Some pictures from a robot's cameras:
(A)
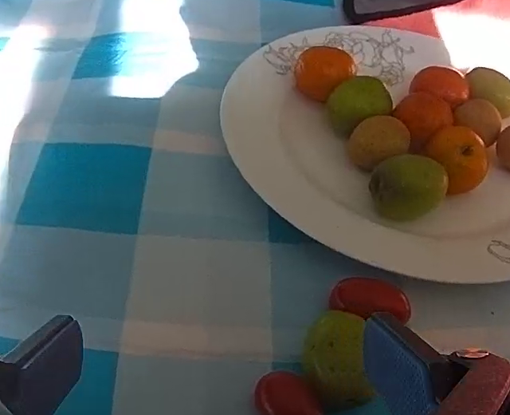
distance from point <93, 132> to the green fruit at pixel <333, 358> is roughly 17.2cm
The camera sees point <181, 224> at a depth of 25.9cm.
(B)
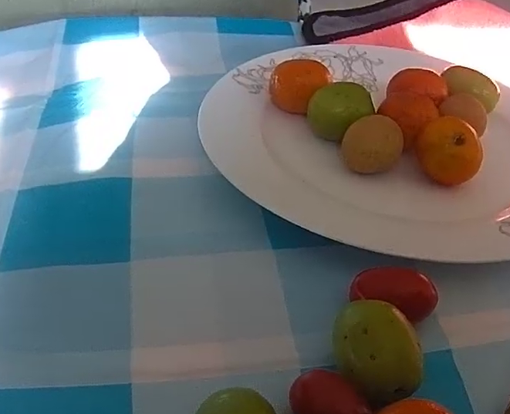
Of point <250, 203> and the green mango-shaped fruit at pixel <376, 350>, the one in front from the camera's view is the green mango-shaped fruit at pixel <376, 350>.
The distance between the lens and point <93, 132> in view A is 29.6cm.
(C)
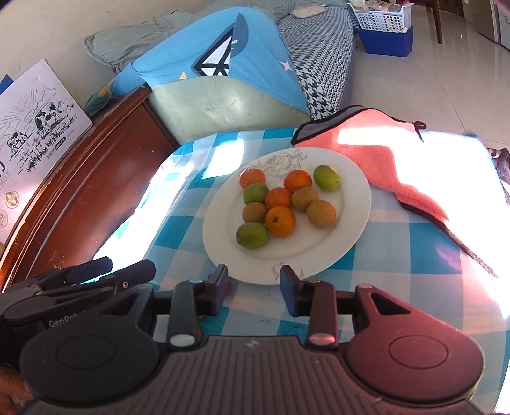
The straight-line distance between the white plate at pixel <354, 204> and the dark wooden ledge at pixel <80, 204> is 42.6cm.
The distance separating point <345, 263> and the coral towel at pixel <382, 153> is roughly 13.9cm.
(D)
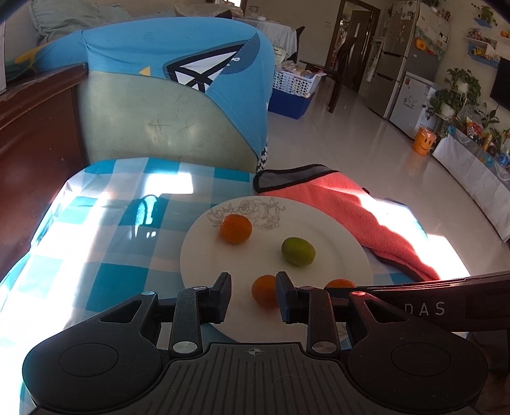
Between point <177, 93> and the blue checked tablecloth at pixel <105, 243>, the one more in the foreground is the blue checked tablecloth at pixel <105, 243>.
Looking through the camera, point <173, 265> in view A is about 24.3cm away.
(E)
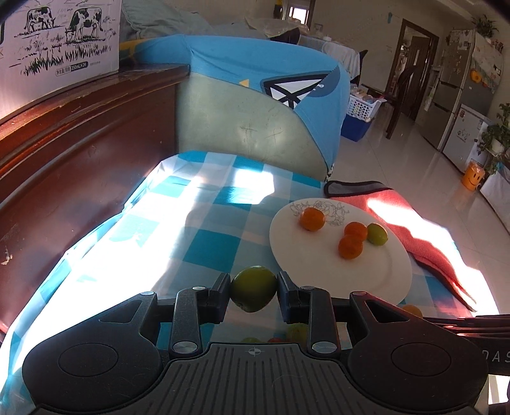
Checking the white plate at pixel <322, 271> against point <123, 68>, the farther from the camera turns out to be point <123, 68>.
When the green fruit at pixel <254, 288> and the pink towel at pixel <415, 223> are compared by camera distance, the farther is the pink towel.
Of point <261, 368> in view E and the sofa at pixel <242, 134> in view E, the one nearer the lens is point <261, 368> in view E.
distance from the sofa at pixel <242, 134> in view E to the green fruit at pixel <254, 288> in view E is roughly 35.9cm
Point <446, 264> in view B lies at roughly 22.6cm from the camera.
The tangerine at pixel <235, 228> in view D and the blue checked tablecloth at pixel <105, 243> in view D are 15.1cm apart.
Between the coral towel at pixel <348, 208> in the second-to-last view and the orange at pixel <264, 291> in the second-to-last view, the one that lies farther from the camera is the coral towel.
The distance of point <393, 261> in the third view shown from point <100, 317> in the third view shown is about 22.5cm.
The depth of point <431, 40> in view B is 38.0cm.
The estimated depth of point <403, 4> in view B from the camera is 41.3cm.
